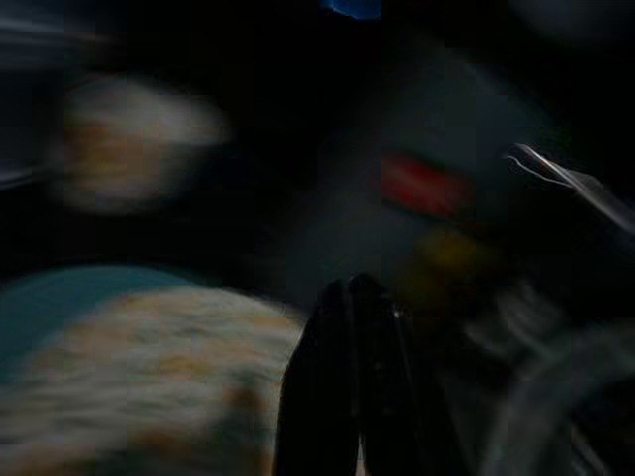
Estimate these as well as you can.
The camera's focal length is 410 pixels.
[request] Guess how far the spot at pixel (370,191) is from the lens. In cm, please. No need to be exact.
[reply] 30
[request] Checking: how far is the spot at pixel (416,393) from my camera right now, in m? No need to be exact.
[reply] 0.07
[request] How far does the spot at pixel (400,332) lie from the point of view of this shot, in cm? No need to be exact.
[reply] 8
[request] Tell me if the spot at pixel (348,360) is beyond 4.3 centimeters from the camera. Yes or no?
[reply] Yes.
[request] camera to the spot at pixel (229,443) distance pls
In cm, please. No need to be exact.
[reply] 15
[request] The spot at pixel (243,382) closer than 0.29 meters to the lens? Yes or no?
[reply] Yes.
